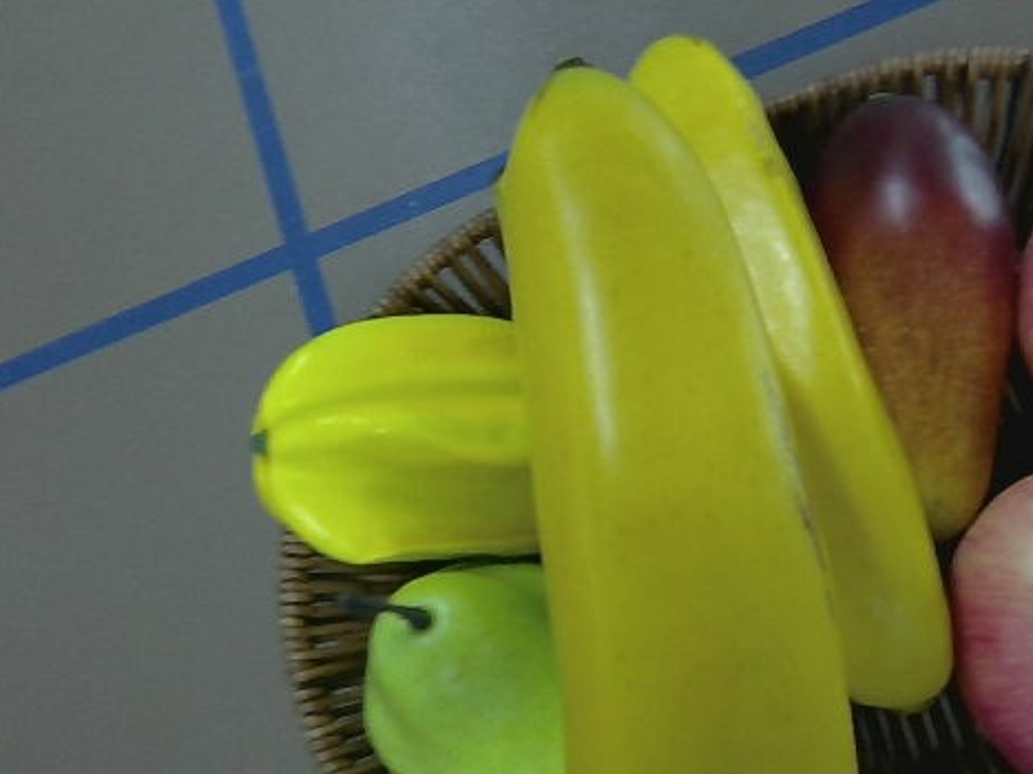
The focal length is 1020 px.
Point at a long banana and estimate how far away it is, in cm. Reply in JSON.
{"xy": [713, 757], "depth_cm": 12.6}
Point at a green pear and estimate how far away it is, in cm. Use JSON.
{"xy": [461, 706], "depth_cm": 23.2}
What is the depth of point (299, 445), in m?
0.250
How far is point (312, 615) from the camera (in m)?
0.294
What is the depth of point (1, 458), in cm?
36.8
